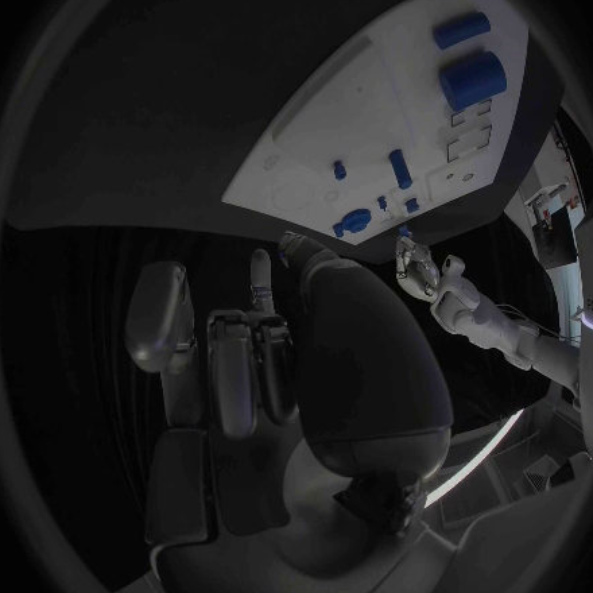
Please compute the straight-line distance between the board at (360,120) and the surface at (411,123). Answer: 7.5 cm.
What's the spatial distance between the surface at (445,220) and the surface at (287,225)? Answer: 48.5 cm.
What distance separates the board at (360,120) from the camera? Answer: 13.0 cm.
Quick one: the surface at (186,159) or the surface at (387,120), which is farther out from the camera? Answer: The surface at (186,159).
